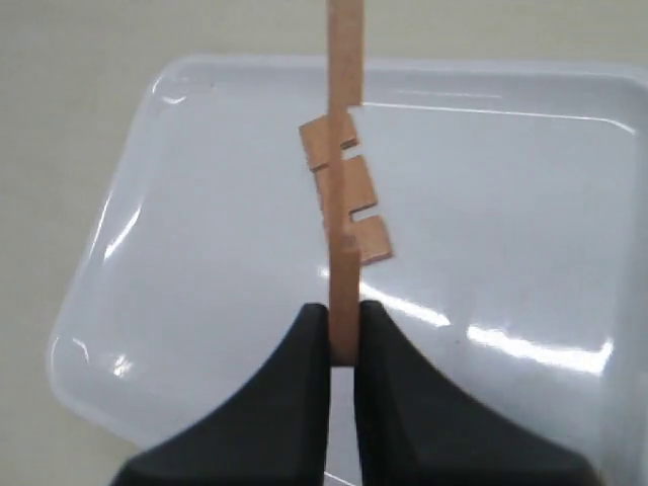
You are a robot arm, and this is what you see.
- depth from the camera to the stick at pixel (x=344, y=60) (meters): 0.097
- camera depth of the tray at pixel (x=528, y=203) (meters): 0.195
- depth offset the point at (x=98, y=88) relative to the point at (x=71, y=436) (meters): 0.078
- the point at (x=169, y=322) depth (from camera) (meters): 0.241
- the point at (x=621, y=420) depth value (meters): 0.162
